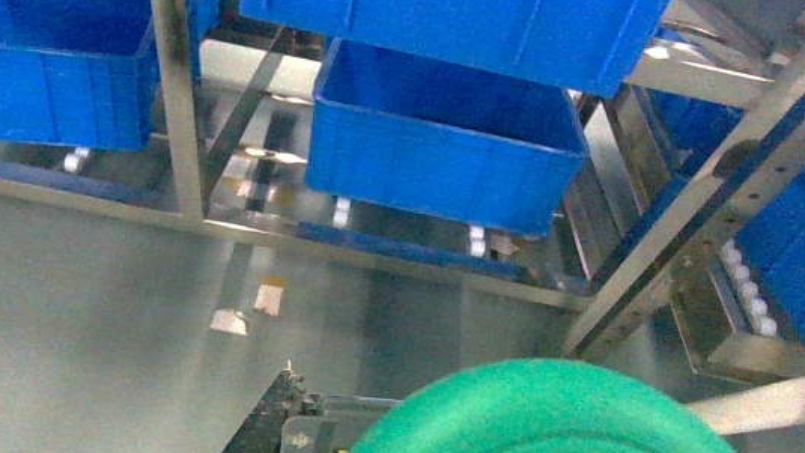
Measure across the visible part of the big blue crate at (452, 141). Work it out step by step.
Physical span ≈ 40.6 cm
Opposite edges: (315, 111), (576, 170)
Apparent span = sqrt((576 - 315)^2 + (170 - 111)^2) = 268 px
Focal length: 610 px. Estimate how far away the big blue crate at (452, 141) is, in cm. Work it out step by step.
Depth = focal length * physical span / apparent span = 610 * 40.6 / 268 = 92.4 cm
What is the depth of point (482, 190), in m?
0.957
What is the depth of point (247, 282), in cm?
118.6
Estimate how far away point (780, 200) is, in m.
0.876
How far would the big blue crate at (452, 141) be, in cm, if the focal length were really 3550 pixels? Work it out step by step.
Depth = focal length * physical span / apparent span = 3550 * 40.6 / 268 = 537.8 cm
